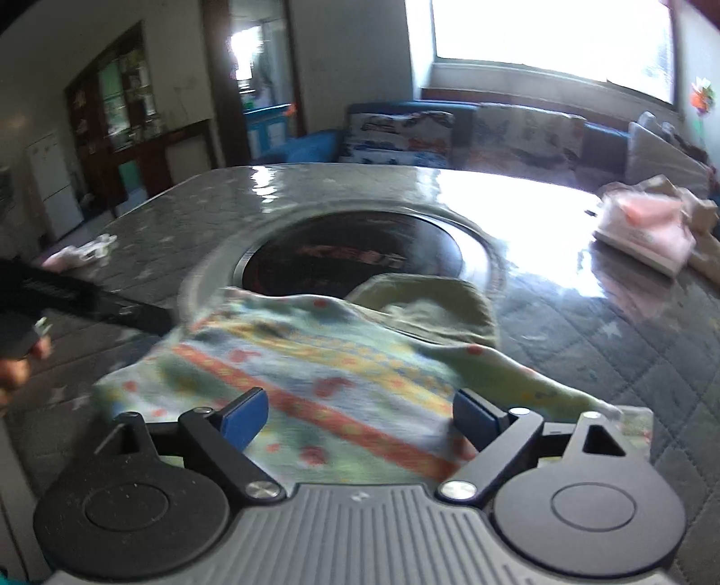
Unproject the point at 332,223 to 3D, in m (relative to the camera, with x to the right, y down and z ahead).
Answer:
(-0.032, -0.104, 0.392)

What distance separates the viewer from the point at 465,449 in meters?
0.138

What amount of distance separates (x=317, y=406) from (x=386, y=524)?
0.379 ft

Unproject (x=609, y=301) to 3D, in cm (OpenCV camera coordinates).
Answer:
(21.9, -0.8, 23.4)

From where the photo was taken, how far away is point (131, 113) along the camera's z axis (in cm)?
242.9

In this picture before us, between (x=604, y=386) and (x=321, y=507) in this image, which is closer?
(x=321, y=507)

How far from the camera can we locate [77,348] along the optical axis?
0.800 ft

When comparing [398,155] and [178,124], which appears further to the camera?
[178,124]

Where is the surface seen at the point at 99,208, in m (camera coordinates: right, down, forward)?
(-3.352, -1.325, 3.200)

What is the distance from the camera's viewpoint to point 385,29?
4.748 ft

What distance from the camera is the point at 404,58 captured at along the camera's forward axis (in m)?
1.542

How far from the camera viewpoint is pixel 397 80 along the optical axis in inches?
64.69

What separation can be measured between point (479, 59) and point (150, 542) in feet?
9.310

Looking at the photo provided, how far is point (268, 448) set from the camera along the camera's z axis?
5.81 inches

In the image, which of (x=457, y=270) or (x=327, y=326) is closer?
(x=327, y=326)

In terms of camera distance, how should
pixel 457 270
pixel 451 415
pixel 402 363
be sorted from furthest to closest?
pixel 457 270 → pixel 402 363 → pixel 451 415

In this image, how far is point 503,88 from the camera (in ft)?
5.911

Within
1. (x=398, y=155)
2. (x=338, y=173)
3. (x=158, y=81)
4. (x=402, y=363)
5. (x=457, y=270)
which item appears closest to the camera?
(x=402, y=363)

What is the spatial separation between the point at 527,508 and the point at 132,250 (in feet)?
1.742

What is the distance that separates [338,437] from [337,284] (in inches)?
6.47

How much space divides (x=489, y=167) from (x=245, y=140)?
81.27 inches

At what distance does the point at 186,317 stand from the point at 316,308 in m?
0.131

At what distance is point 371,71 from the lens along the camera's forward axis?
5.411 feet
